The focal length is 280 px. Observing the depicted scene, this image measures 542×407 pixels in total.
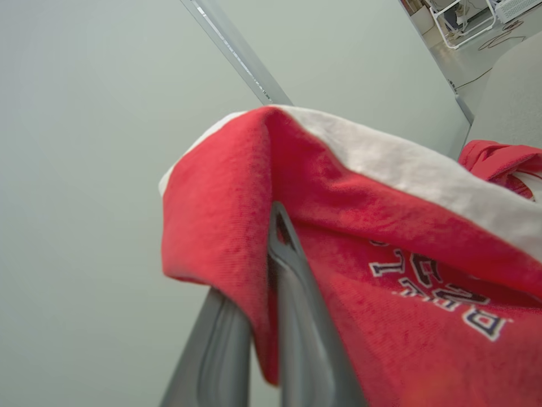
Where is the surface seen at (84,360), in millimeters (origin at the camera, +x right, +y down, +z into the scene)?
(-280, 238, 396)

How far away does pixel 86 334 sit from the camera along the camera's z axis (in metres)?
0.402

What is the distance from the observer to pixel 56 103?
420mm

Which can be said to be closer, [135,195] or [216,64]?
[135,195]

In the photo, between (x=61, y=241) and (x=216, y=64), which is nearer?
(x=61, y=241)

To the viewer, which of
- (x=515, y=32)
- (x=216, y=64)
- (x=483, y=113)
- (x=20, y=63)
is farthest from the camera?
(x=515, y=32)

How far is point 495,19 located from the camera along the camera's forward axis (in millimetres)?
2511

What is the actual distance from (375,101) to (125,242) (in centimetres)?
88.1

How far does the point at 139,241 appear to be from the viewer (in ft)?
1.532

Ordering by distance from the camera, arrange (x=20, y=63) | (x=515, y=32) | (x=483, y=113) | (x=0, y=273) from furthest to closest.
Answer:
(x=515, y=32), (x=483, y=113), (x=20, y=63), (x=0, y=273)

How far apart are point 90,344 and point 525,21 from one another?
11.493ft

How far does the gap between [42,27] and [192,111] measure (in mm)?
288

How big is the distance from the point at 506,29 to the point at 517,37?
0.386m

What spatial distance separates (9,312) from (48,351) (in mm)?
78

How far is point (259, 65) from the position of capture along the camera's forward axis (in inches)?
27.20

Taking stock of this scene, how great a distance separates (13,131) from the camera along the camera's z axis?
0.380m

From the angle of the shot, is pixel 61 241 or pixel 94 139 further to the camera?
pixel 94 139

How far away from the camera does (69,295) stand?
396 millimetres

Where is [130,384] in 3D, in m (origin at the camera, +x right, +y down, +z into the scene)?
(-0.225, 0.290, 0.426)

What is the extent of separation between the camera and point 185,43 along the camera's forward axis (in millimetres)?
579

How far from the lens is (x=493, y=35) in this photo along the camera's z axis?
2437mm

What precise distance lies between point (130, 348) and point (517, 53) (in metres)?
1.440

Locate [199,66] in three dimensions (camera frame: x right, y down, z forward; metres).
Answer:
(-0.158, -0.306, 0.590)
